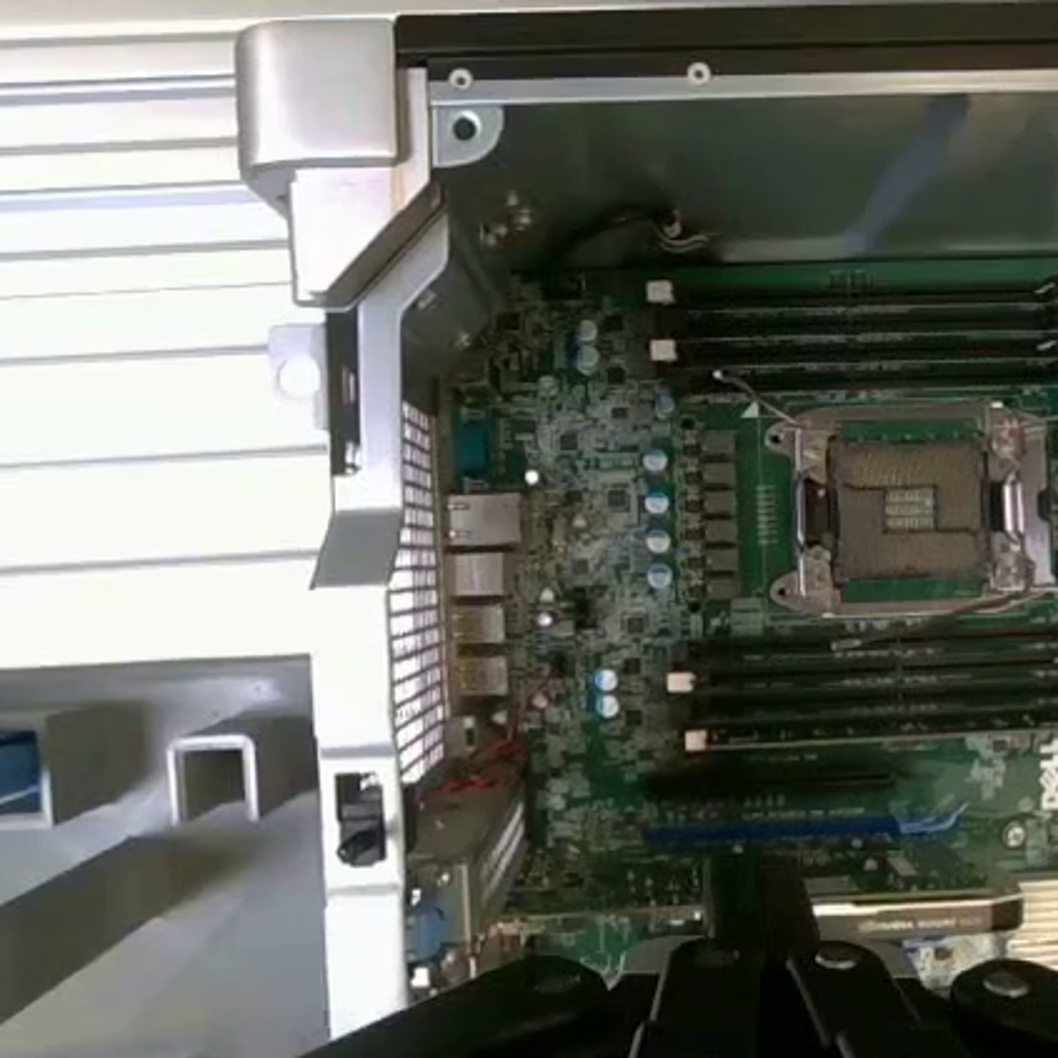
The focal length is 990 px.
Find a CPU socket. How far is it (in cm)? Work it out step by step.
Pixel: (916, 501)
Opposite edges: (791, 513), (1041, 505)
Span in the image = sqrt((1041 - 791)^2 + (513 - 505)^2) = 250 px
True span: about 9.0 cm
Depth = focal length * true span / span in the image = 990 * 9.0 / 250 = 35.6 cm
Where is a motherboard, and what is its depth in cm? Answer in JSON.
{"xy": [876, 571], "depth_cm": 35.8}
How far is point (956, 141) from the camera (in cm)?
24.7
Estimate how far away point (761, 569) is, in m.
0.36
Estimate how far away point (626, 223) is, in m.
0.31
